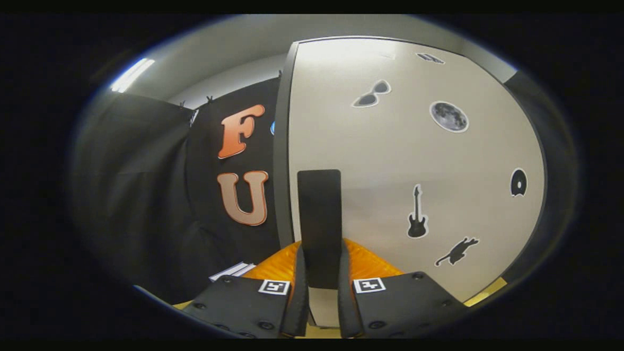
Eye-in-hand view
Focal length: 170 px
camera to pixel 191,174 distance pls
About 86.7 centimetres.
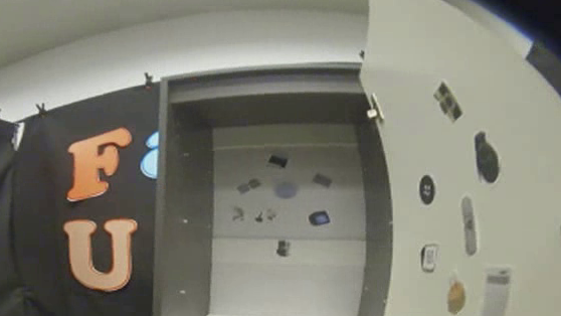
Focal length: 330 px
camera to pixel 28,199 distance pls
About 104.4 centimetres.
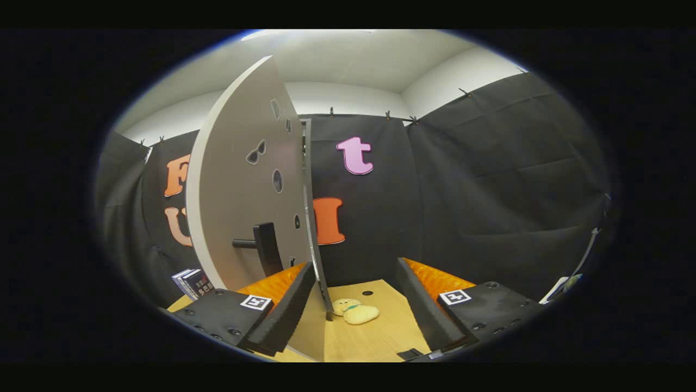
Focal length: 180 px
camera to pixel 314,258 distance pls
About 45.5 centimetres.
